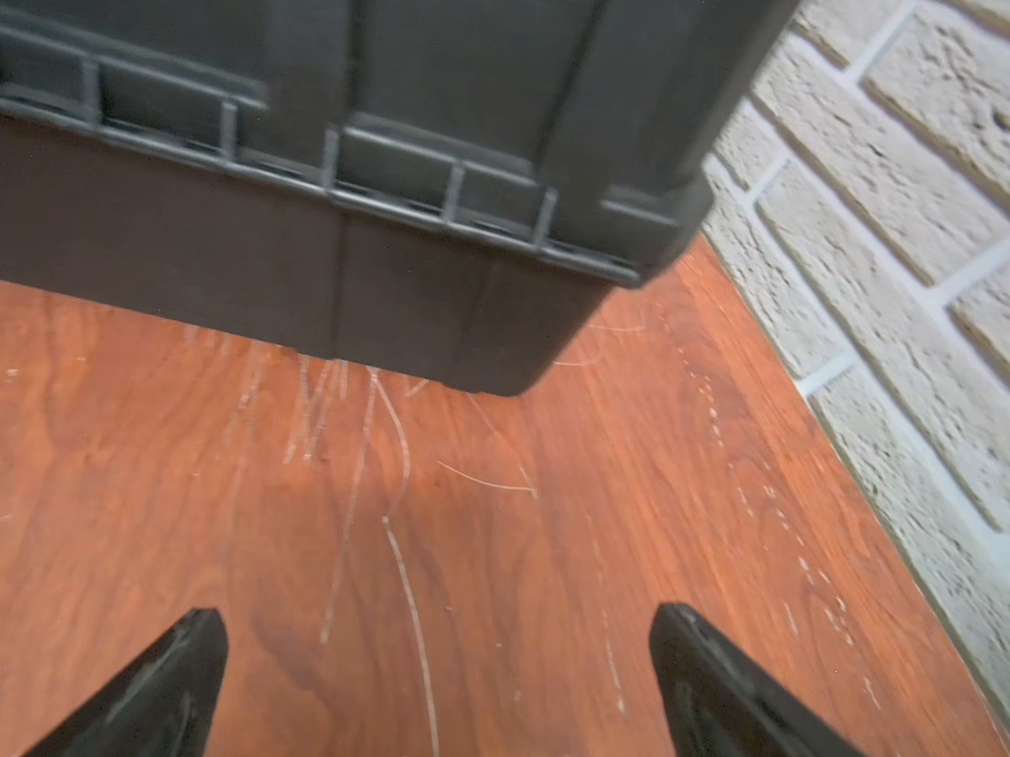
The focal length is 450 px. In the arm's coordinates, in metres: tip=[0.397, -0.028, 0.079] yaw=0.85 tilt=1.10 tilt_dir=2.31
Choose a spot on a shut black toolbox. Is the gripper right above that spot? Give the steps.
Shut black toolbox: at (306, 190)
Spot straight below the gripper: (404, 671)
Offset right in the image: about -0.047 m
Offset up in the image: about 0.094 m
Image right, in the arm's axes = (cos(yaw), sin(yaw)) = (cos(0.85), sin(0.85)) = (0.660, 0.751)
Image up, in the arm's axes = (-sin(yaw), cos(yaw)) = (-0.751, 0.660)
Move = offset right * image right + offset up * image up = -0.047 * (0.660, 0.751) + 0.094 * (-0.751, 0.660) = (-0.102, 0.027) m
New position = tip + move = (0.397, -0.028) + (-0.102, 0.027) = (0.295, -0.001) m
Distance to move = sqrt((-0.102)^2 + 0.027^2) = 0.106 m
Lined up (within 0.02 m)? 0.106 >= 0.02, so no
